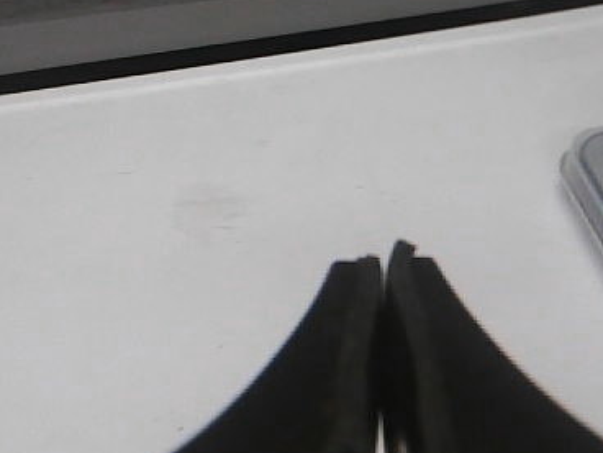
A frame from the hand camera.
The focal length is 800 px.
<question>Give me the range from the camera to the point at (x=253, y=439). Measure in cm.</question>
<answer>7.5 centimetres, roughly.</answer>
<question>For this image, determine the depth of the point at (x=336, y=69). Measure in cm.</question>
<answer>It's roughly 52.7 centimetres from the lens.</answer>
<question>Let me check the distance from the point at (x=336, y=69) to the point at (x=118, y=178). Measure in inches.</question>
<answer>Just about 6.1 inches.</answer>
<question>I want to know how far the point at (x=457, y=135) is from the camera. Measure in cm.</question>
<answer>Its depth is about 47.7 centimetres.</answer>
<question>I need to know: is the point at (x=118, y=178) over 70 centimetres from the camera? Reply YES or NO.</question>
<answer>NO</answer>
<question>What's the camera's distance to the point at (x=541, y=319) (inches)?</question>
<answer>15.4 inches from the camera.</answer>
